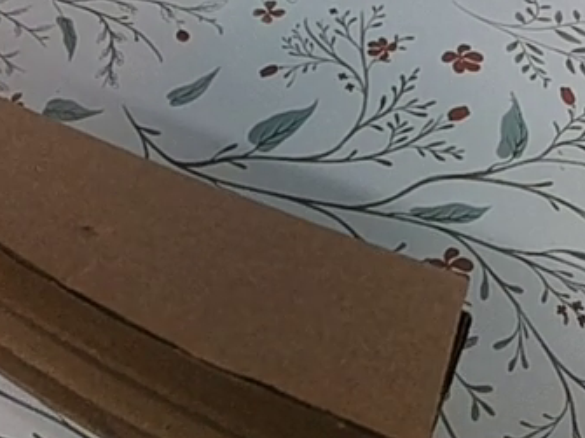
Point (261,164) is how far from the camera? 233 mm.
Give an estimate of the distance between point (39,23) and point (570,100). 265 mm.
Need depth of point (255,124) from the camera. 241 mm.
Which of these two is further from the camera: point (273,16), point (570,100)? Point (273,16).
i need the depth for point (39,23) 287 mm.
